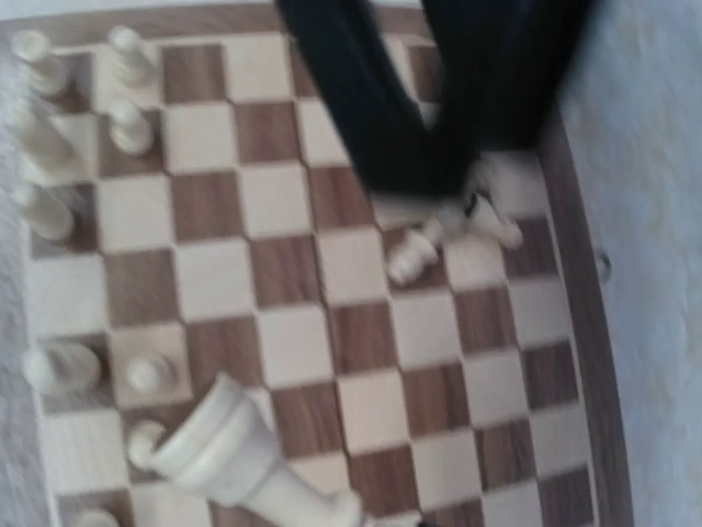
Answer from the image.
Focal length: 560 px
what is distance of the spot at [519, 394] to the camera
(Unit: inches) Approximately 9.8 in.
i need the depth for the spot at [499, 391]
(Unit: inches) Approximately 9.7 in.
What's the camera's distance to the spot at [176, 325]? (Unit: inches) Approximately 8.6 in.
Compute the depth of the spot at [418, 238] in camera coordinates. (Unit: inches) Approximately 9.3 in.
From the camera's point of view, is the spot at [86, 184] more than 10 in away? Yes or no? No.
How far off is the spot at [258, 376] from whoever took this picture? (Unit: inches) Approximately 8.7 in.
